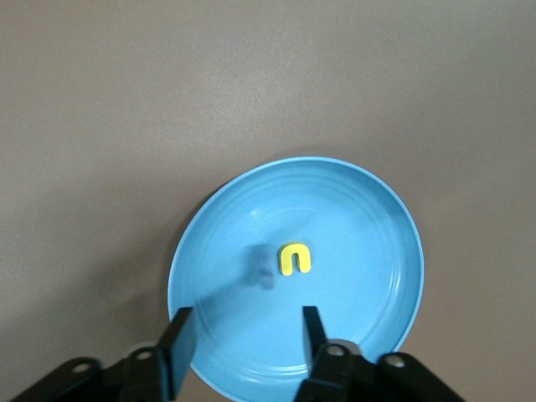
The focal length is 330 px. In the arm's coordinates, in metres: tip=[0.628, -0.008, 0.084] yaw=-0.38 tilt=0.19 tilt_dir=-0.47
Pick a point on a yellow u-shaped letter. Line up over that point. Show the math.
Yellow u-shaped letter: pixel (291, 249)
Where the gripper would land: (233, 266)
Gap right in the image: about 0.044 m
Gap up in the image: about 0.012 m
Image right, in the arm's axes = (cos(yaw), sin(yaw)) = (cos(-0.38), sin(-0.38)) = (0.929, -0.371)
Image up, in the arm's axes = (-sin(yaw), cos(yaw)) = (0.371, 0.929)
Move = gap right * image right + gap up * image up = 0.044 * (0.929, -0.371) + 0.012 * (0.371, 0.929) = (0.045, -0.005) m
Goal = tip + move = (0.628, -0.008) + (0.045, -0.005) = (0.673, -0.013) m
Distance to move = sqrt(0.045^2 + (-0.005)^2) = 0.045 m
Lined up to begin with (within 0.02 m)? 0.045 >= 0.02, so no
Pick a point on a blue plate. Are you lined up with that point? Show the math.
Blue plate: pixel (324, 204)
Where the gripper would land: (233, 266)
Gap right in the image: about 0.072 m
Gap up in the image: about 0.045 m
Image right, in the arm's axes = (cos(yaw), sin(yaw)) = (cos(-0.38), sin(-0.38)) = (0.929, -0.371)
Image up, in the arm's axes = (-sin(yaw), cos(yaw)) = (0.371, 0.929)
Move = gap right * image right + gap up * image up = 0.072 * (0.929, -0.371) + 0.045 * (0.371, 0.929) = (0.084, 0.015) m
Goal = tip + move = (0.628, -0.008) + (0.084, 0.015) = (0.712, 0.007) m
Distance to move = sqrt(0.084^2 + 0.015^2) = 0.085 m
Lined up (within 0.02 m)? 0.085 >= 0.02, so no
